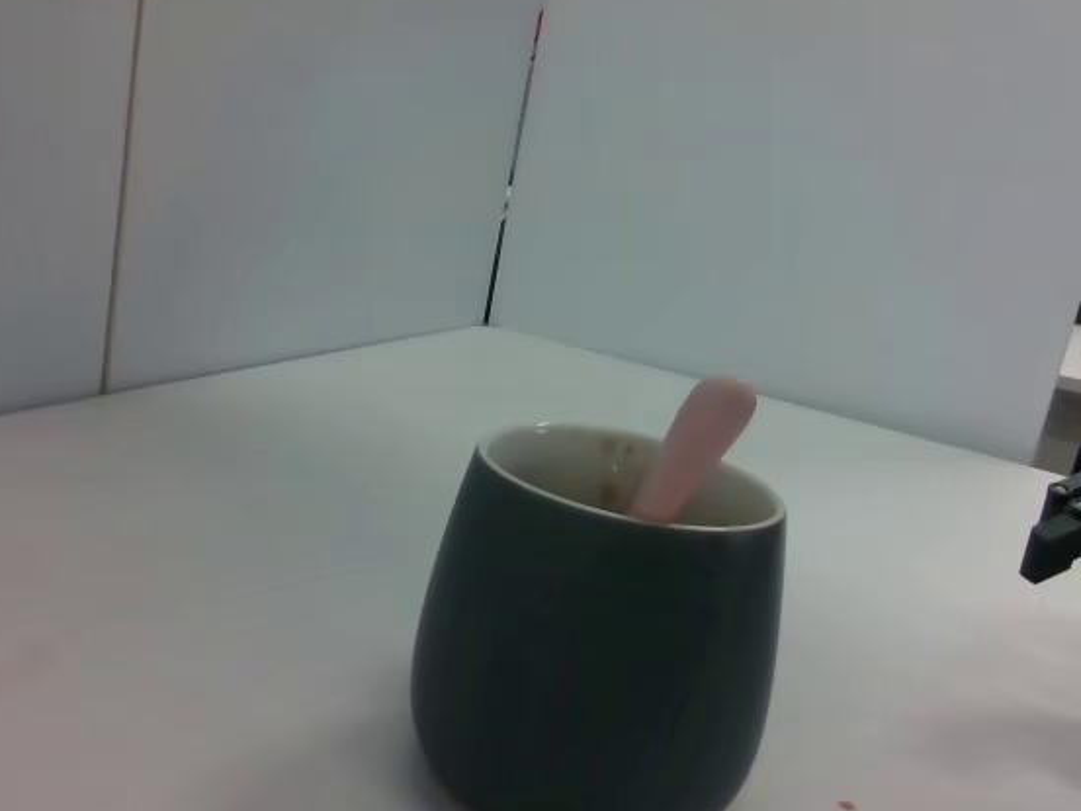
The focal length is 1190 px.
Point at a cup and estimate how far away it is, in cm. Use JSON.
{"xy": [597, 643], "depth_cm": 27.6}
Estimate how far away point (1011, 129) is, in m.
0.76
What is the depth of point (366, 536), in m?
0.48
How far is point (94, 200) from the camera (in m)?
0.56
